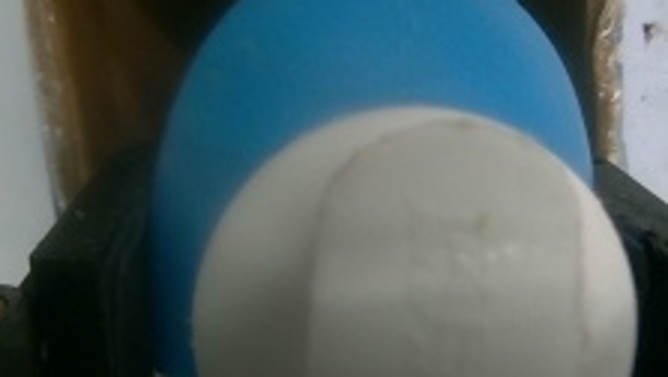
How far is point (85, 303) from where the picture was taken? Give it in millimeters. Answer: 70 mm
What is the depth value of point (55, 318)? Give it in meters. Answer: 0.071 m
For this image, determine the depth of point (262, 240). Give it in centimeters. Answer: 6.1 cm
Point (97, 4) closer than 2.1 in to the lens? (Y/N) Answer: N
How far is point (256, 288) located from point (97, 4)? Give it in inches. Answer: 3.8 in
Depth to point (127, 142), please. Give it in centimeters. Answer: 14.1 cm
